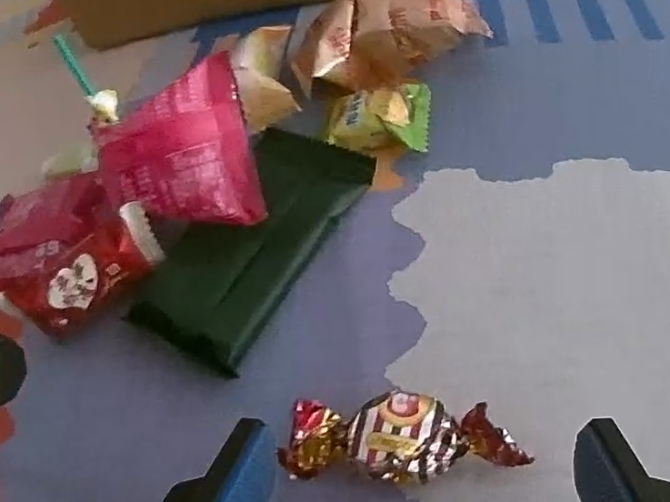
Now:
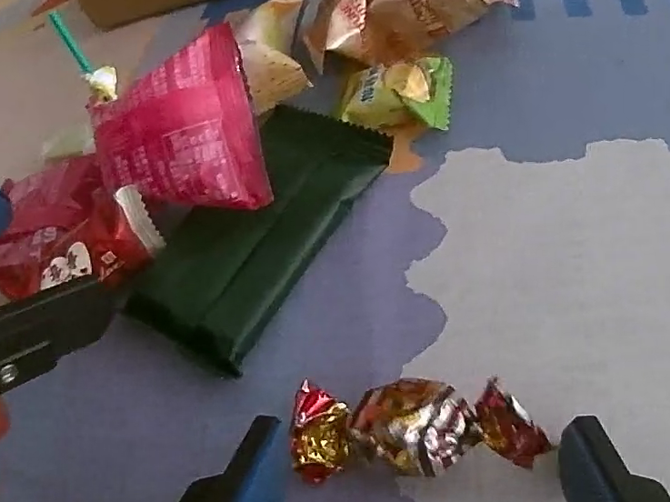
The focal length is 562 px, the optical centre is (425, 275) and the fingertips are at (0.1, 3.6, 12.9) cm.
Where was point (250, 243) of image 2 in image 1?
[245, 256]
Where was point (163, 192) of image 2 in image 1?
[164, 208]
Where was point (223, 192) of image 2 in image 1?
[220, 209]
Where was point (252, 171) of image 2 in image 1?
[247, 189]
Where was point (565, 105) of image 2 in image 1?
[535, 126]
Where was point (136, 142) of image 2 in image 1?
[140, 162]
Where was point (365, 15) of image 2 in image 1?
[349, 44]
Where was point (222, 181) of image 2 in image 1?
[219, 198]
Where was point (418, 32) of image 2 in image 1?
[399, 59]
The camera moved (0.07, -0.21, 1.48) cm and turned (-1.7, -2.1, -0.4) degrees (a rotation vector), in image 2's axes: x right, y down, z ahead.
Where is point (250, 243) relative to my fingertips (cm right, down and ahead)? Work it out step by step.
Match in image 1: (245, 256)
Lens distortion: small
With the camera's turn undone = (245, 256) rotated by (1.7, 2.1, 0.4) degrees = (267, 238)
Disparity in x = 267 − 250 = 17 px
Pixels from centre = 267 − 425 = -158 px
Depth = (focal length × move right − pixels from centre × move ahead) / disparity = (562 × 0.07 − (-158) × 1.48) / 17 = (39.34 − (-233.84)) / 17 = 273.18 / 17 = 16.1 cm
Right of the camera ≈ -5.2 cm
Down from the camera ≈ -1.0 cm
From the fingertips = (right, down, depth) − fingertips = (-5.2, -1.0, 16.1) − (0.1, 3.6, 12.9) = (-5.3, -4.6, 3.2) cm
If I closed now, would that point be between the fingertips? no
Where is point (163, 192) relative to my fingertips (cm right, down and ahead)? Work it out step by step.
Match in image 1: (164, 208)
Lens distortion: noticeable, but triangulation still works here
With the camera's turn undone = (164, 208) rotated by (1.7, 2.1, 0.4) degrees = (188, 191)
Disparity in x = 188 − 163 = 25 px
Pixels from centre = 188 − 425 = -237 px
Depth = (focal length × move right − pixels from centre × move ahead) / disparity = (562 × 0.07 − (-237) × 1.48) / 25 = (39.34 − (-350.76)) / 25 = 390.1 / 25 = 15.6 cm
Right of the camera ≈ -8.0 cm
Down from the camera ≈ -2.5 cm
From the fingertips = (right, down, depth) − fingertips = (-8.0, -2.5, 15.6) − (0.1, 3.6, 12.9) = (-8.1, -6.1, 2.7) cm
If I closed now, would that point be between the fingertips? no
